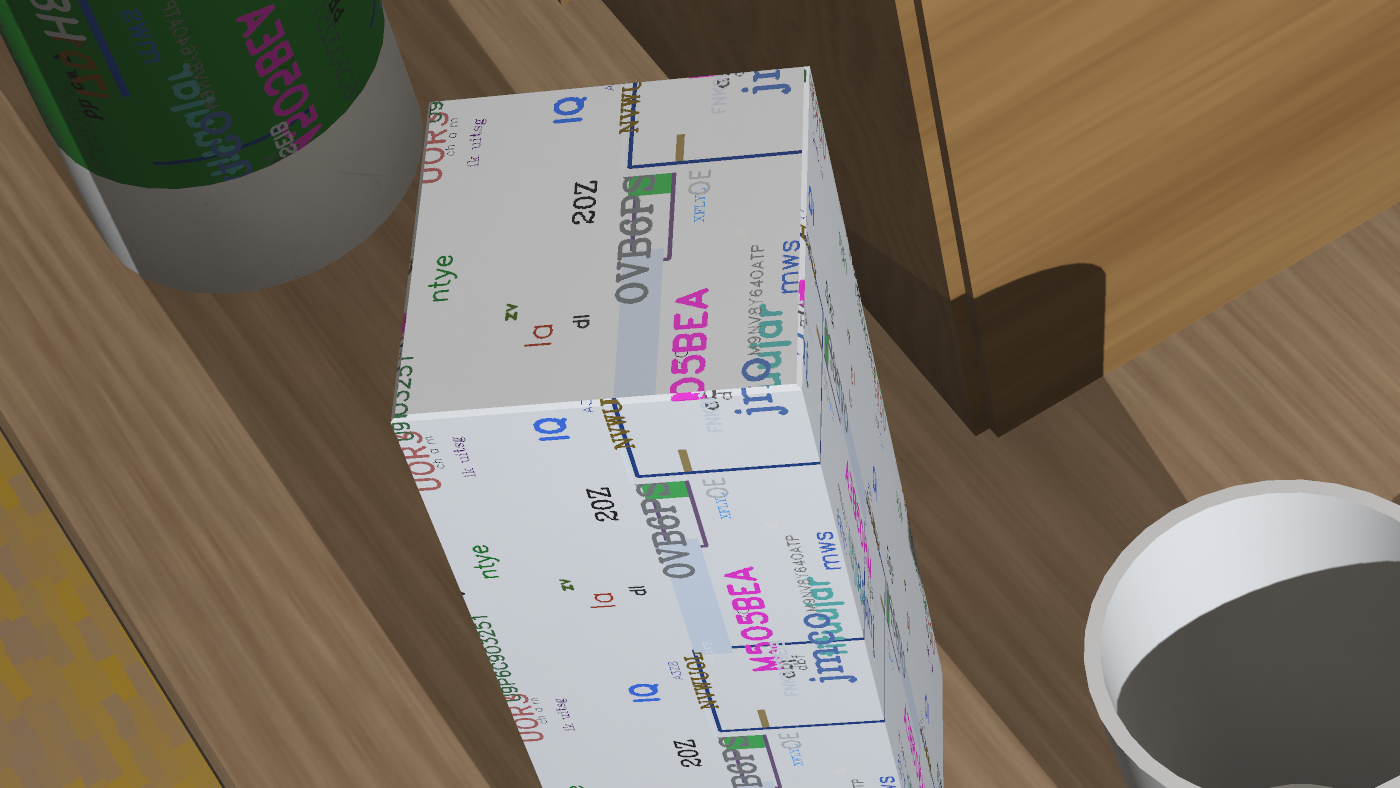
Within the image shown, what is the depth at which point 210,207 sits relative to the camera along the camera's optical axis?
0.785 meters

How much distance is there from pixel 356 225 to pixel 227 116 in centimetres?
5.7

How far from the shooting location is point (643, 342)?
52.4 cm

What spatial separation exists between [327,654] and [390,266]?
114 mm

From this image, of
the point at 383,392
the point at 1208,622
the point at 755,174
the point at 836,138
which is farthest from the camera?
the point at 383,392

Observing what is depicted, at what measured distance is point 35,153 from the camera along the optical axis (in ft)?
2.800

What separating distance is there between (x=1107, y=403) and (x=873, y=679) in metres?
0.181

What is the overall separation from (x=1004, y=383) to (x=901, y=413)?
3.1 centimetres

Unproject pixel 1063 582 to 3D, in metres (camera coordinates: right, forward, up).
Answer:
(0.080, 0.715, -0.041)

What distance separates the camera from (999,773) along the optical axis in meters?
0.688

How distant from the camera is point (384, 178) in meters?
0.810

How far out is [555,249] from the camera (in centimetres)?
54.0

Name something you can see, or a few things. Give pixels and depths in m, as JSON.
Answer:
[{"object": "box", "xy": [665, 439], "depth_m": 0.525}]

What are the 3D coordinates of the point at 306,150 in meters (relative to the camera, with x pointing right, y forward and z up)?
(-0.094, 0.783, 0.058)

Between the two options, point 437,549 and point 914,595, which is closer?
point 914,595

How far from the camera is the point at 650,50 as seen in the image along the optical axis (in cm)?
83.2

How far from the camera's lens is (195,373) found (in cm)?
79.7

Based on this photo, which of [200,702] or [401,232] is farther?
[401,232]
